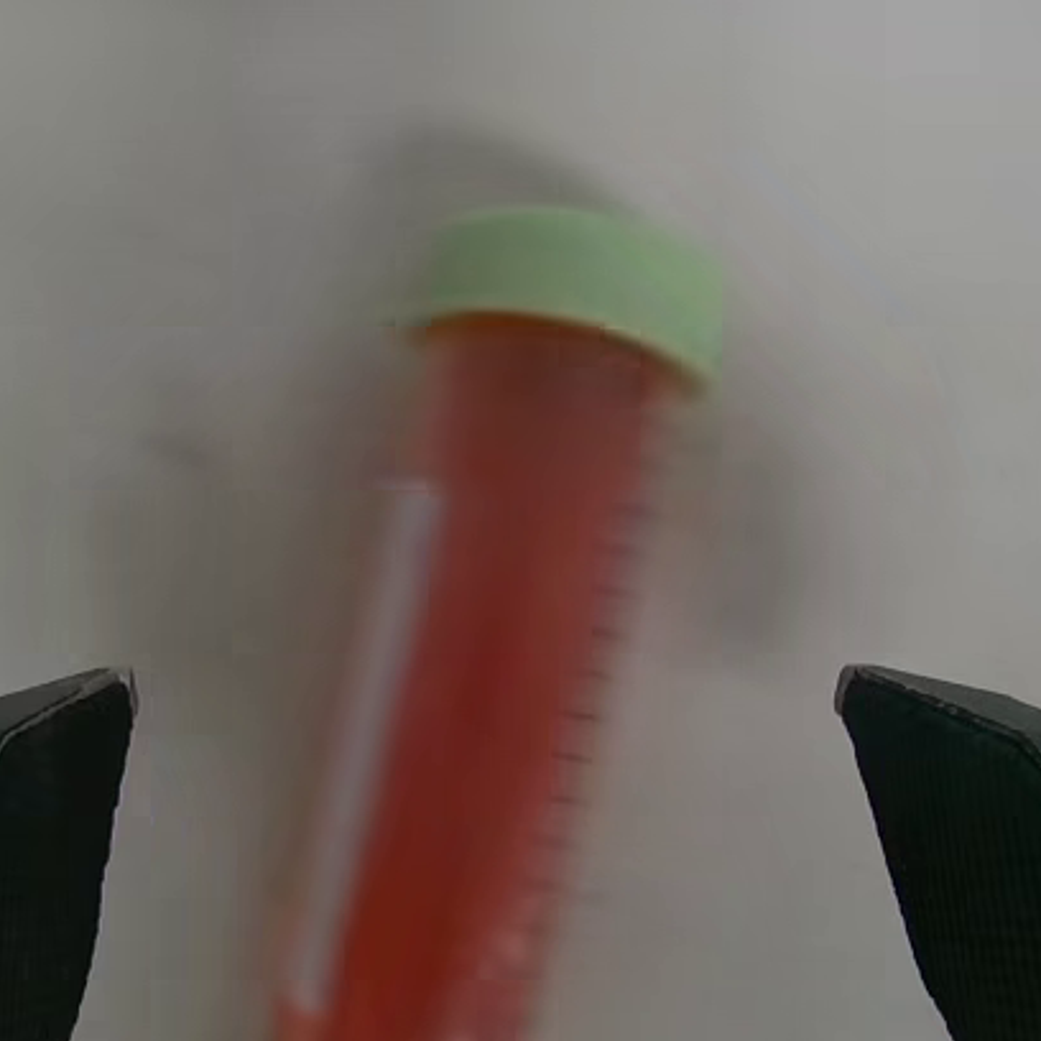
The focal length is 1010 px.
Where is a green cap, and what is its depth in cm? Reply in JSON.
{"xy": [567, 266], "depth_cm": 10.2}
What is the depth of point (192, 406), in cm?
12.6
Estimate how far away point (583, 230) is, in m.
0.105
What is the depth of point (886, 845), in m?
0.091
